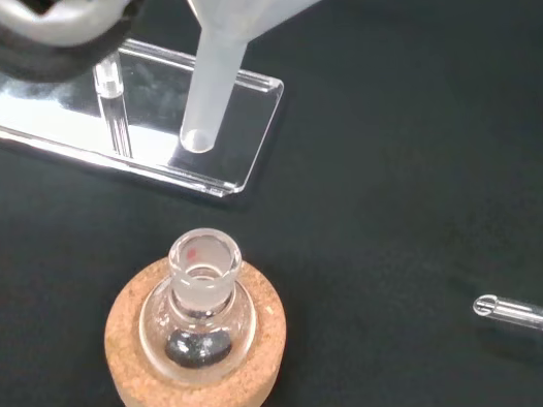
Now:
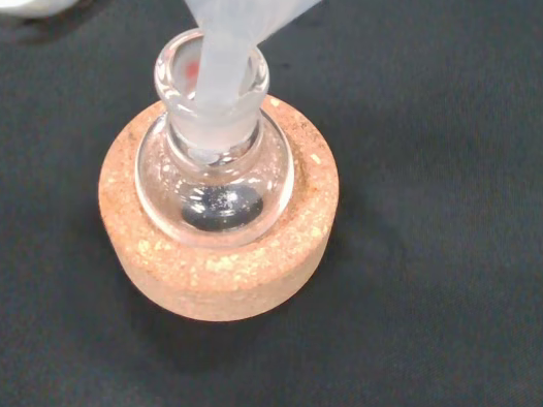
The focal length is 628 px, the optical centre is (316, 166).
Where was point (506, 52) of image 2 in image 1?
[429, 211]
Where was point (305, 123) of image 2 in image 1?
[262, 281]
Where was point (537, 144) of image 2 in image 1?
[449, 289]
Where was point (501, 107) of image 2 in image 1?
[422, 258]
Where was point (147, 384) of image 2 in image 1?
out of view
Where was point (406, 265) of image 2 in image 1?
[340, 393]
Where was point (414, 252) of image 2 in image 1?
[347, 381]
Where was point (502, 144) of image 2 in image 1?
[422, 289]
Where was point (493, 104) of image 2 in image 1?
[417, 256]
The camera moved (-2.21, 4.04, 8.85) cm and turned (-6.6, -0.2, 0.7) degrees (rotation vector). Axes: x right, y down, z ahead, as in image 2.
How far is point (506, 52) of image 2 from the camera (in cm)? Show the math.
Match in image 1: (429, 211)
Lens distortion: small
With the camera's turn undone = (429, 211) rotated by (6.6, 0.2, -0.7) degrees = (431, 137)
Disparity in y = 137 - 52 = 85 px
Pixels from centre = 137 - 166 = -29 px
Depth = (focal length * move down - pixels from centre * move ahead) / disparity = (628 * 4.04 - (-29) * 8.85) / 85 = (2537.12 - (-256.65)) / 85 = 2793.77 / 85 = 32.9 cm
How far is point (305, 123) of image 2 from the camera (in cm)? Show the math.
Match in image 1: (262, 281)
Lens distortion: small
With the camera's turn undone = (262, 281) rotated by (6.6, 0.2, -0.7) degrees = (266, 208)
Disparity in y = 208 - 123 = 85 px
Pixels from centre = 208 - 166 = 42 px
Depth = (focal length * move down - pixels from centre * move ahead) / disparity = (628 * 4.04 - 42 * 8.85) / 85 = (2537.12 - 371.7) / 85 = 2165.42 / 85 = 25.5 cm
